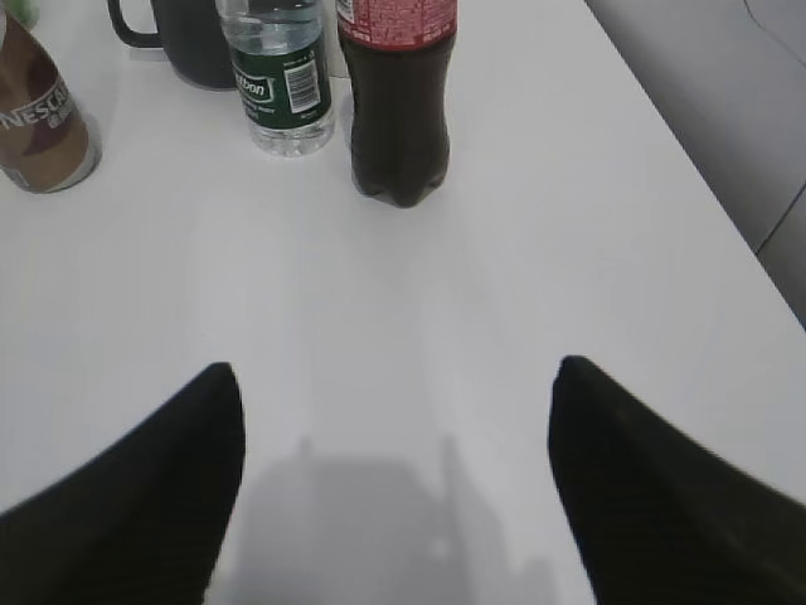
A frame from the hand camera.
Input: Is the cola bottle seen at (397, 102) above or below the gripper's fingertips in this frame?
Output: The cola bottle seen at (397, 102) appears above the gripper's fingertips in the frame.
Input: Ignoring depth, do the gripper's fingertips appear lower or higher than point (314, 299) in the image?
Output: The gripper's fingertips are lower in the image.
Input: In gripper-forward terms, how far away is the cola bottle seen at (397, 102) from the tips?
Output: Roughly 0.216 m ahead of the tips.
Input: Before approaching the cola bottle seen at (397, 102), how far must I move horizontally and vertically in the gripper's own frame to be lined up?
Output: Move 0.003 m to the right and 0.026 m up.
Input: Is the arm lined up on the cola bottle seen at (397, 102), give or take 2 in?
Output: yes
